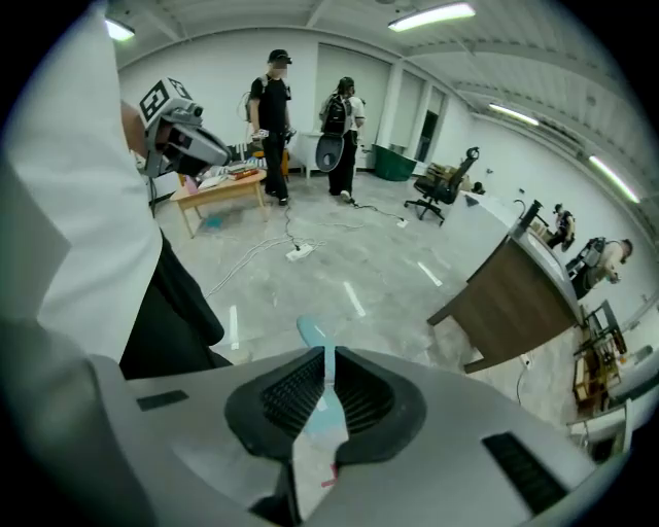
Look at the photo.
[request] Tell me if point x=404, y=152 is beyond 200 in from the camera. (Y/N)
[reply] N
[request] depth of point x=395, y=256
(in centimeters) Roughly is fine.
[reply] ~134 cm
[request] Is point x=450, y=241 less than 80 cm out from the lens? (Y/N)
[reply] N
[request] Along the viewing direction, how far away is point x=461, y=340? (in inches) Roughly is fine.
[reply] ~33 in
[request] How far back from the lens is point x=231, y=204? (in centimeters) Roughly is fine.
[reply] ~180 cm
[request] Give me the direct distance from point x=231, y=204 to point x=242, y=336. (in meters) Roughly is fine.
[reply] ~1.79 m
